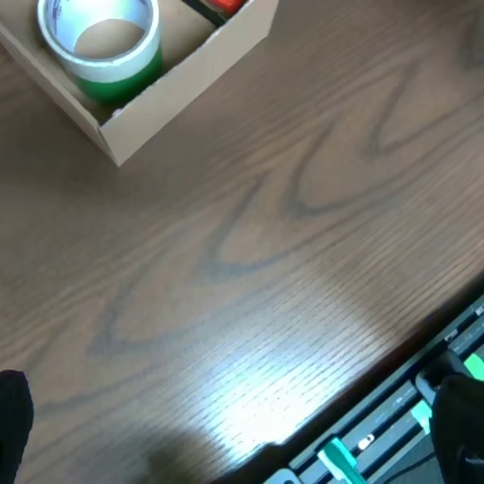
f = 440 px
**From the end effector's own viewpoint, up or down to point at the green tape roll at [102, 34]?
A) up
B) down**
A

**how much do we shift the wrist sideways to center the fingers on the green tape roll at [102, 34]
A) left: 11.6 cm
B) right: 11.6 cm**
A

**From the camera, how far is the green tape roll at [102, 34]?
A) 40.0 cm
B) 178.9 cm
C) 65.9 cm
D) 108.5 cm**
A

